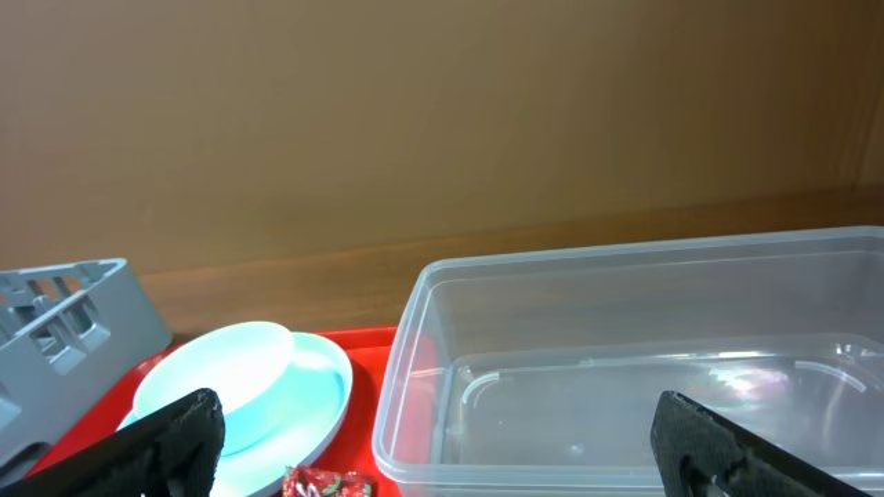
* **the white plate located at (293, 446) left or right of hand:** Left
* **measured depth of the white plate located at (293, 446):** 32.2 centimetres
* **the white plate located at (293, 446) vert. offset from the gripper axis, wrist cam:** 19.4 centimetres down
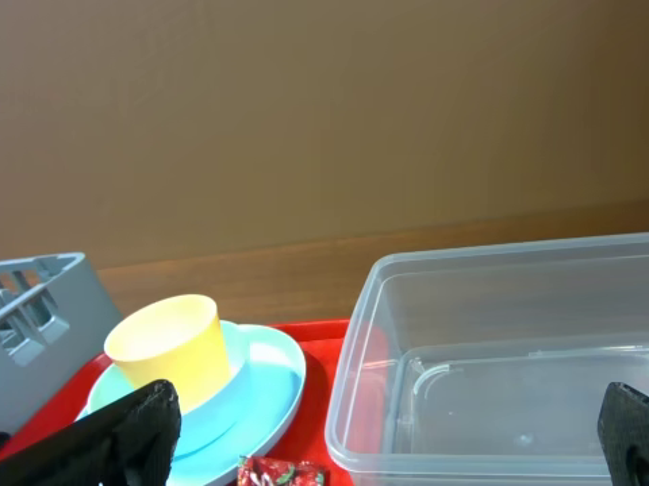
* **the yellow cup located at (166, 343) left or right of hand:** Left
* **measured depth of the pale blue plate located at (275, 377):** 37.1 centimetres
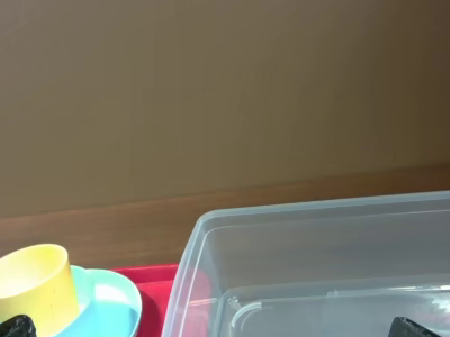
* **the yellow cup located at (26, 284) left or right of hand:** Left
* **measured depth of the yellow cup located at (26, 284):** 31.6 centimetres
